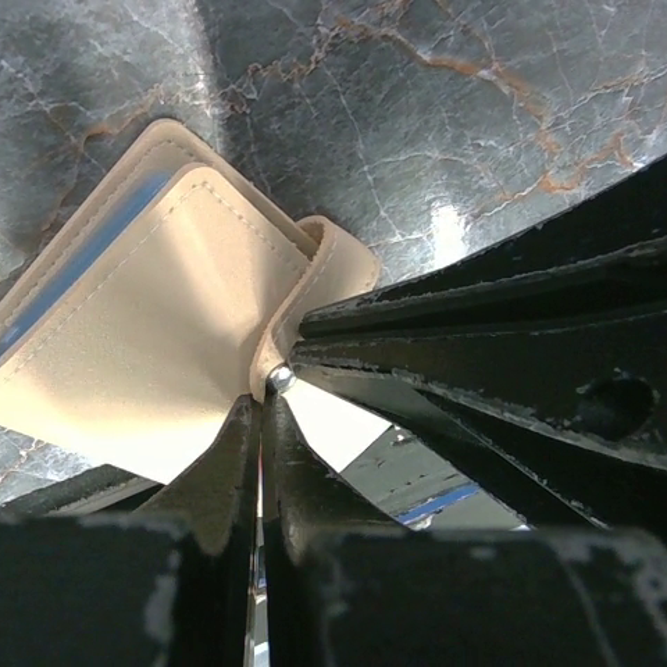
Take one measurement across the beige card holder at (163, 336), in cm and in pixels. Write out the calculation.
Physical size: about 7.5 cm
Opposite edges: (60, 445), (266, 199)
Size in pixels = sqrt((266 - 60)^2 + (445 - 199)^2) = 321 px
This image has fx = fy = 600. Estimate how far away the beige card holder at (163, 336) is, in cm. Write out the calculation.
Distance = focal length * physical size / size in pixels = 600 * 7.5 / 321 = 14.0 cm
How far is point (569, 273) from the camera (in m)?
0.09
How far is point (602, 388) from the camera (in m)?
0.07
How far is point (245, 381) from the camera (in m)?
0.15
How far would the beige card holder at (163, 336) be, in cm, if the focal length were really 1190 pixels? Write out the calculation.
Distance = focal length * physical size / size in pixels = 1190 * 7.5 / 321 = 27.8 cm
